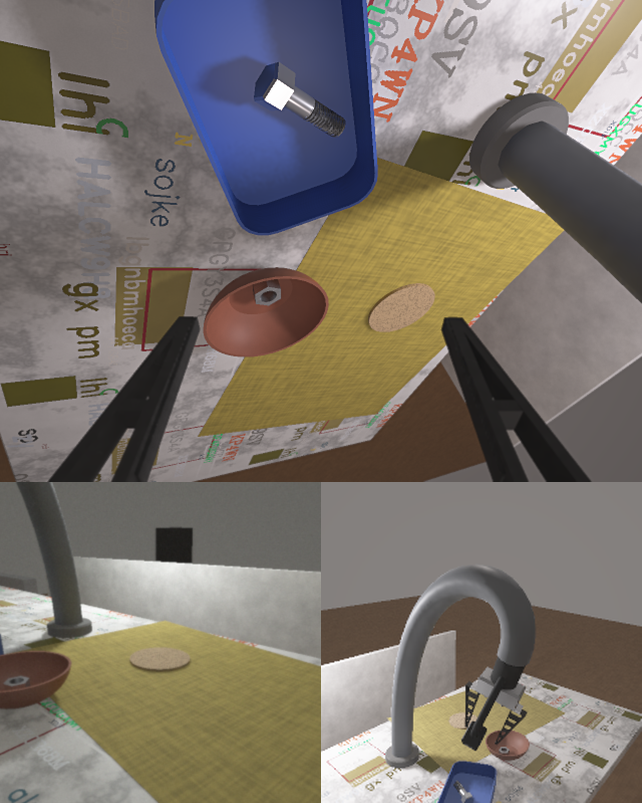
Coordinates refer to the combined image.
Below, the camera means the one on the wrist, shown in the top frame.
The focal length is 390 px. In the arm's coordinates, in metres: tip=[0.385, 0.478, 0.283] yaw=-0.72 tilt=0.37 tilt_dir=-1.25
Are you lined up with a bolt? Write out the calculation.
Bolt: at (285, 94)
Spot straight below the gripper: (216, 56)
Gap right in the picture ≈ 0.036 m
Gap up in the picture ≈ -0.017 m
Picture right, in the arm's axes = (cos(yaw), sin(yaw)) = (cos(-0.72), sin(-0.72)) = (0.752, -0.659)
Picture up, in the arm's axes = (-sin(yaw), cos(yaw)) = (0.659, 0.752)
Move = gap right * picture right + gap up * picture up = 0.036 * (0.752, -0.659) + (-0.017) * (0.659, 0.752) = (0.016, -0.037) m
New position = tip + move = (0.385, 0.478) + (0.016, -0.037) = (0.401, 0.441) m
Distance to move = sqrt(0.016^2 + (-0.037)^2) = 0.040 m
Lined up (within 0.02 m)? 0.040 >= 0.02, so no
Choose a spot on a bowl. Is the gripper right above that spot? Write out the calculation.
Bowl: at (264, 324)
Spot straight below the gripper: (216, 56)
Gap right in the picture ≈ 0.000 m
Gap up in the picture ≈ -0.275 m
Picture right, in the arm's axes = (cos(yaw), sin(yaw)) = (cos(-0.72), sin(-0.72)) = (0.752, -0.659)
Picture up, in the arm's axes = (-sin(yaw), cos(yaw)) = (0.659, 0.752)
Move = gap right * picture right + gap up * picture up = 0.000 * (0.752, -0.659) + (-0.275) * (0.659, 0.752) = (-0.181, -0.207) m
New position = tip + move = (0.385, 0.478) + (-0.181, -0.207) = (0.204, 0.271) m
Distance to move = sqrt((-0.181)^2 + (-0.207)^2) = 0.275 m
Lined up (within 0.02 m)? 0.275 >= 0.02, so no
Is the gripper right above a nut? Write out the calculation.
Nut: at (268, 295)
Spot straight below the gripper: (216, 56)
Gap right in the picture ≈ 0.009 m
Gap up in the picture ≈ -0.230 m
Picture right, in the arm's axes = (cos(yaw), sin(yaw)) = (cos(-0.72), sin(-0.72)) = (0.752, -0.659)
Picture up, in the arm's axes = (-sin(yaw), cos(yaw)) = (0.659, 0.752)
Move = gap right * picture right + gap up * picture up = 0.009 * (0.752, -0.659) + (-0.230) * (0.659, 0.752) = (-0.145, -0.179) m
New position = tip + move = (0.385, 0.478) + (-0.145, -0.179) = (0.240, 0.299) m
Distance to move = sqrt((-0.145)^2 + (-0.179)^2) = 0.230 m
Lined up (within 0.02 m)? 0.230 >= 0.02, so no
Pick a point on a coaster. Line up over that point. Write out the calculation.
Coaster: at (402, 307)
Spot straight below the gripper: (216, 56)
Gap right in the picture ≈ 0.180 m
Gap up in the picture ≈ -0.332 m
Picture right, in the arm's axes = (cos(yaw), sin(yaw)) = (cos(-0.72), sin(-0.72)) = (0.752, -0.659)
Picture up, in the arm's axes = (-sin(yaw), cos(yaw)) = (0.659, 0.752)
Move = gap right * picture right + gap up * picture up = 0.180 * (0.752, -0.659) + (-0.332) * (0.659, 0.752) = (-0.083, -0.368) m
New position = tip + move = (0.385, 0.478) + (-0.083, -0.368) = (0.302, 0.110) m
Distance to move = sqrt((-0.083)^2 + (-0.368)^2) = 0.377 m
Already lined up (within 0.02 m)? 0.377 >= 0.02, so no
